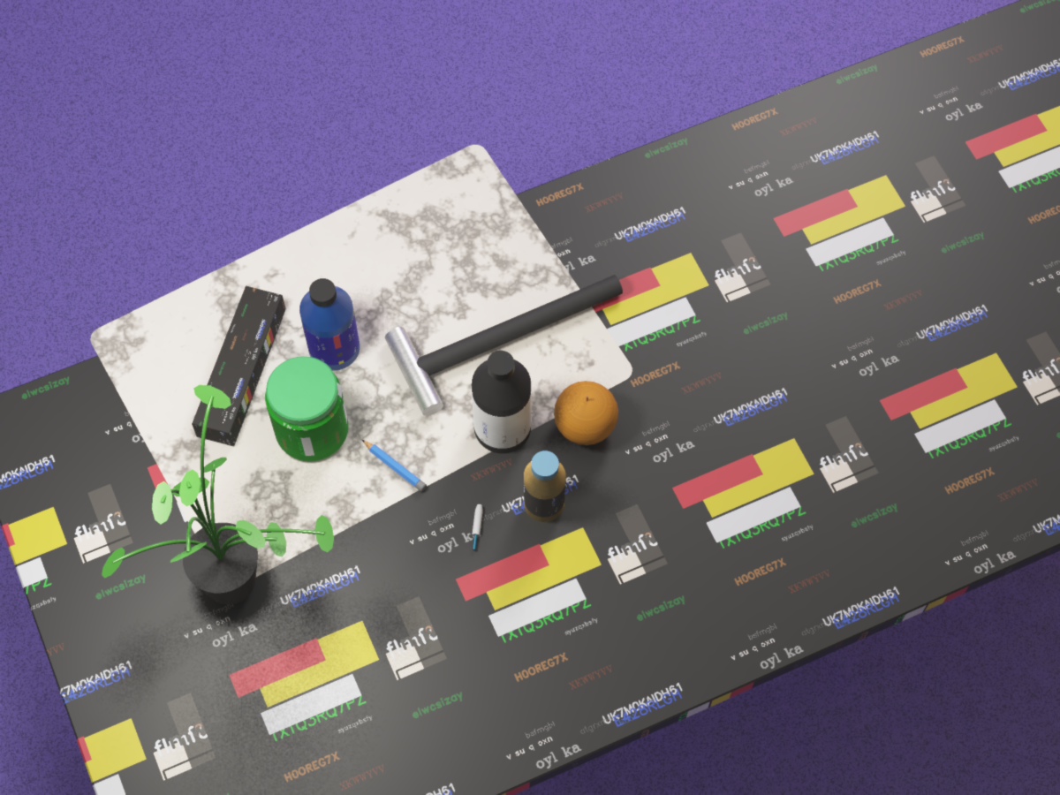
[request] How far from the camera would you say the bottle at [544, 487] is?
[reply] Approximately 6.8 feet
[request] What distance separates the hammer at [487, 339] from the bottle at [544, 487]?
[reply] Approximately 0.8 feet
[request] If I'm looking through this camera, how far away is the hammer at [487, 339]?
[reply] Approximately 7.3 feet
